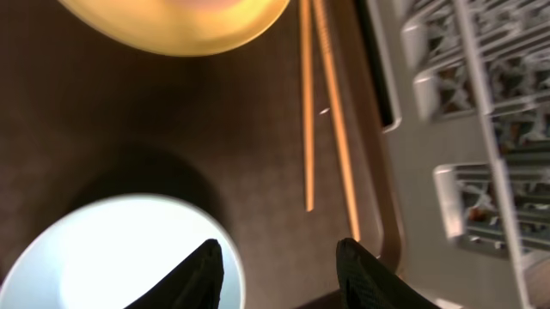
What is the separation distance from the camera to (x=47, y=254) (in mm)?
149

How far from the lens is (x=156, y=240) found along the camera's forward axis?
0.191 metres

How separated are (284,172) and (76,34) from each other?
0.580 feet

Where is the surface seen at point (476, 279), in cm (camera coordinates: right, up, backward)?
(14.3, -8.9, -19.7)

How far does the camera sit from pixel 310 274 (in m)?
0.231

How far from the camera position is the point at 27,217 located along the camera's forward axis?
0.173m

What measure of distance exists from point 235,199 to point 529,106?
34.6 centimetres

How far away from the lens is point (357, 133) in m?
0.252

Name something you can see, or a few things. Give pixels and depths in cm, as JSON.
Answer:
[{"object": "light blue bowl", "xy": [113, 257], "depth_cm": 18.3}]

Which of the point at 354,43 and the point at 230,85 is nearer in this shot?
the point at 230,85

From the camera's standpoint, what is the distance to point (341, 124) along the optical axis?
0.806 ft

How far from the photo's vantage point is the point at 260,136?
0.225 metres

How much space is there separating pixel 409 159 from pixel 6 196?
28.3 cm

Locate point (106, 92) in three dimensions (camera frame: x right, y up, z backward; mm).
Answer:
(-118, 43, -192)

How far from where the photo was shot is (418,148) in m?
0.220

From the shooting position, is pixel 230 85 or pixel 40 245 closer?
pixel 40 245

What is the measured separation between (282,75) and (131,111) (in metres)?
0.119

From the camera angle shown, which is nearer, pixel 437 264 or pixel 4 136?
pixel 4 136
